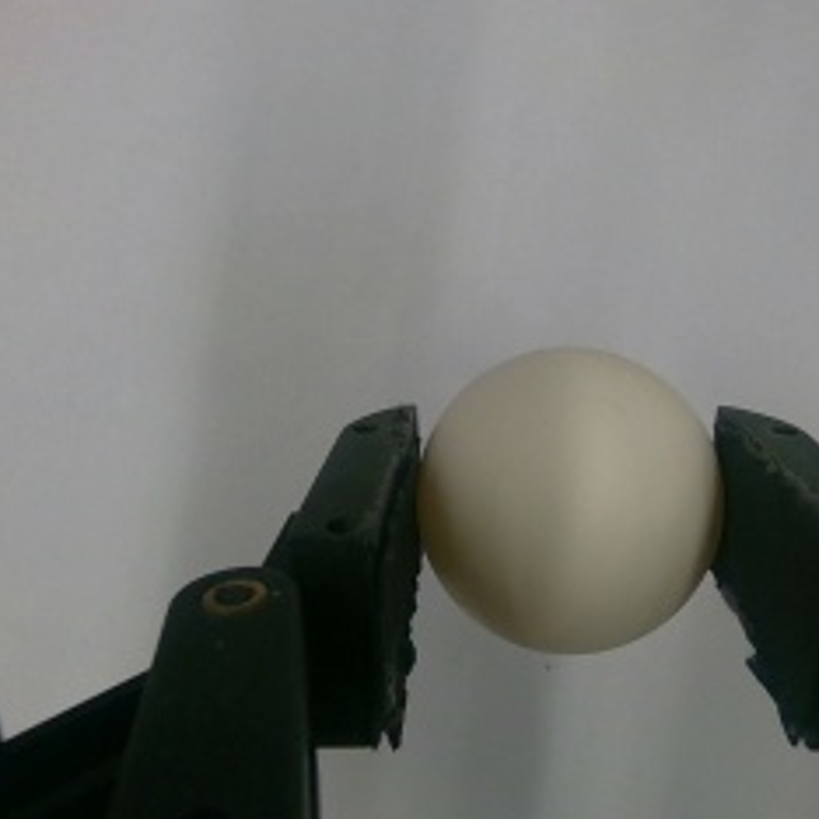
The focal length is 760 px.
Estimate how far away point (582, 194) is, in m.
0.188
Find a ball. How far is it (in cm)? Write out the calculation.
Location: (568, 484)
Endpoints: (568, 351), (568, 652)
Size in pixels = 652 - 351 = 301 px
True size ≈ 3.3 cm
Distance = focal length * true size / size in pixels = 760 * 3.3 / 301 = 8.3 cm
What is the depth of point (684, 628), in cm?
17.7
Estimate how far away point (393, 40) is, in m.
0.200
